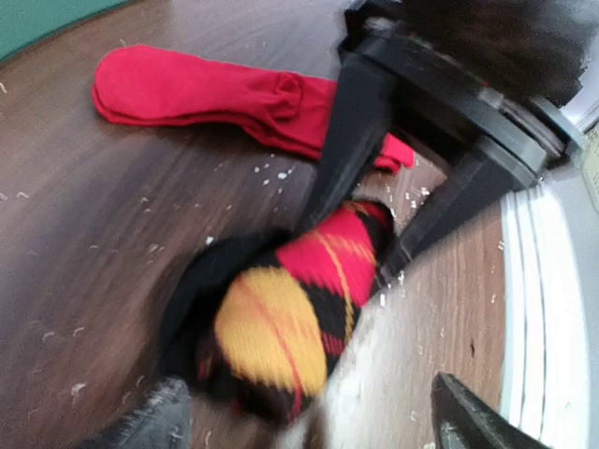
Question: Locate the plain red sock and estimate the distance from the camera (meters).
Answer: [206, 89], 0.19 meters

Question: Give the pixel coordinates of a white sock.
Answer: I don't see any white sock in this image.

